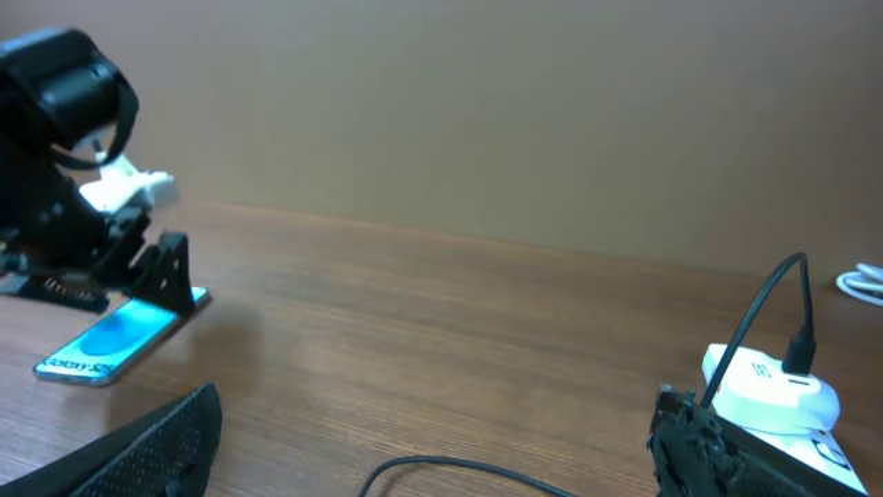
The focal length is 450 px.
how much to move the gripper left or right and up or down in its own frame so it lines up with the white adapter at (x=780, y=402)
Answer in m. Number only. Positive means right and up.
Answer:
0.221, -0.139
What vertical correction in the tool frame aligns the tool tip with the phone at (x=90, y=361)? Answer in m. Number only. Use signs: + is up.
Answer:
-0.168
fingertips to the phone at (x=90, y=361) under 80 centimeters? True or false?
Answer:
True
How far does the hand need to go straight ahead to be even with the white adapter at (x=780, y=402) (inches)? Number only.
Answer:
5.9
